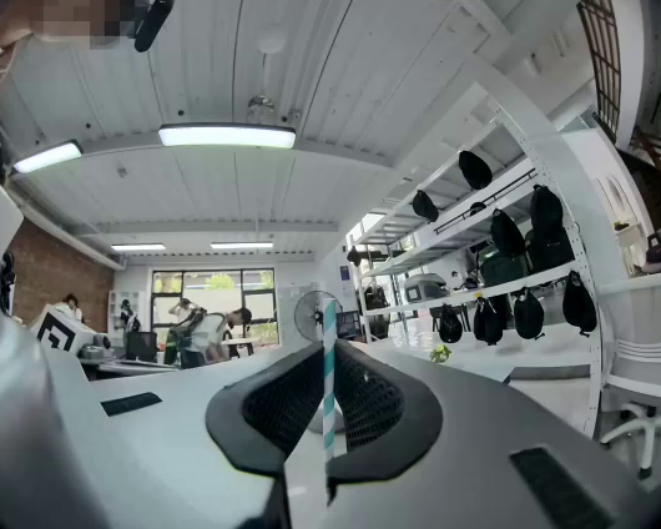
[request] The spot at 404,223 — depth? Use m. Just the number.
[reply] 1.96
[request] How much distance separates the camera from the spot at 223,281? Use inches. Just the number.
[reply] 183
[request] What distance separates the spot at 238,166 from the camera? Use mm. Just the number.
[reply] 2017
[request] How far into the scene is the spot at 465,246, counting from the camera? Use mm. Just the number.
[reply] 1540
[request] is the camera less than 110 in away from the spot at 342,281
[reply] no
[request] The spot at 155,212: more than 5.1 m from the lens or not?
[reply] no
